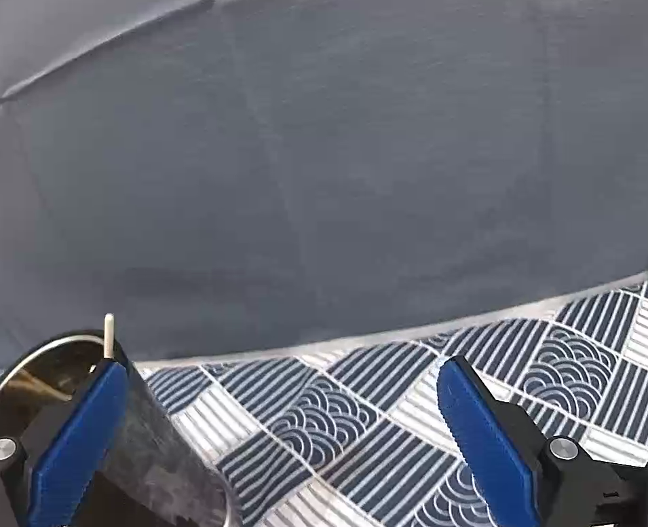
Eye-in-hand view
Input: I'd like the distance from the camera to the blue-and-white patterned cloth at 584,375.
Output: Approximately 286 mm.
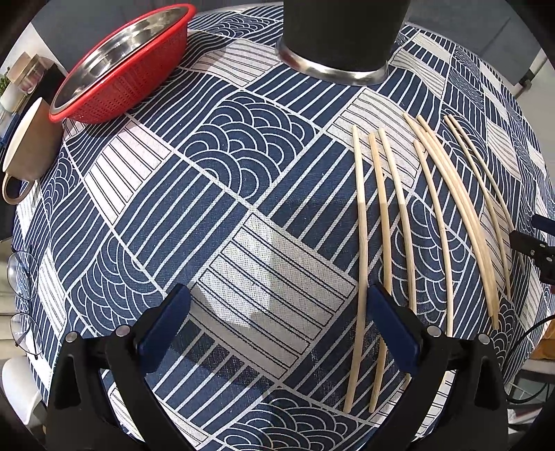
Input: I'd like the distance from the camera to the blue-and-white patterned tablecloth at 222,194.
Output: Approximately 126 mm.
